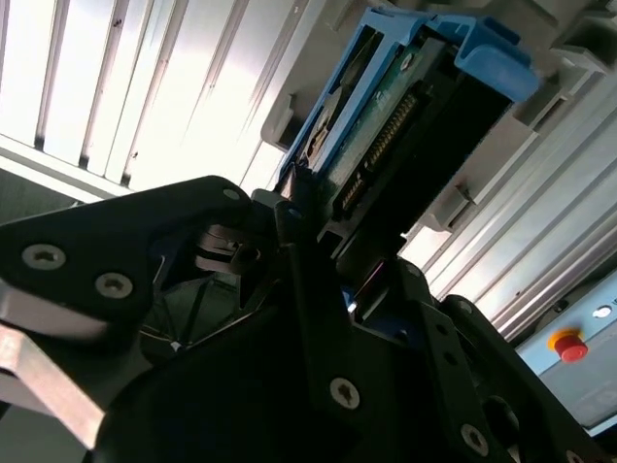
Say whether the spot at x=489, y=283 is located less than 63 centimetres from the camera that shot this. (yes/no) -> yes
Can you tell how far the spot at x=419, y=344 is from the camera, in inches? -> around 3.6 inches
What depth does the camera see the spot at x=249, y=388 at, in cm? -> around 6.6 centimetres
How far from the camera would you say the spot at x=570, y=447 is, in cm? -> around 8.1 centimetres
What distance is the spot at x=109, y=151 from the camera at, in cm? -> around 35.8 centimetres
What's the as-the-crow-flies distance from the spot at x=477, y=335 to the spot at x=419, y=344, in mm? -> around 29 millimetres
